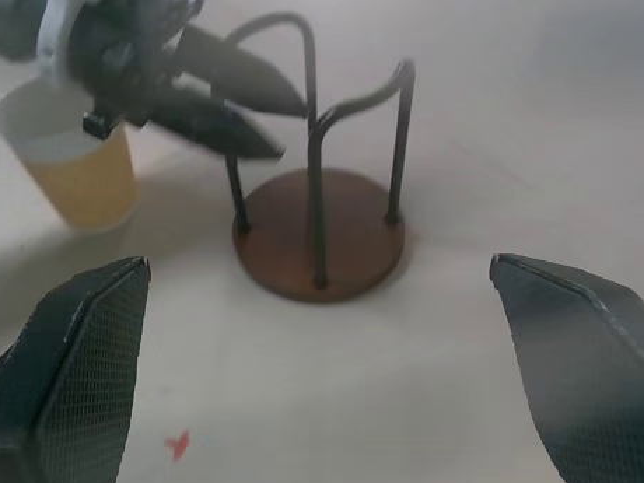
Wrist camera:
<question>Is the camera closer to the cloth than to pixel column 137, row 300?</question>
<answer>cloth not found</answer>
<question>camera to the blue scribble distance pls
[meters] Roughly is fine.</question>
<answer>blue scribble not found</answer>
<question>Would you say the holder lies more than 0.16 m from where the camera is?</question>
<answer>yes</answer>
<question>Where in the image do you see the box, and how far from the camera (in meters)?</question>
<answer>not in frame</answer>
<question>Let me know the depth of pixel column 605, row 433. [meters] Roughly is fine.</question>
<answer>roughly 0.07 m</answer>
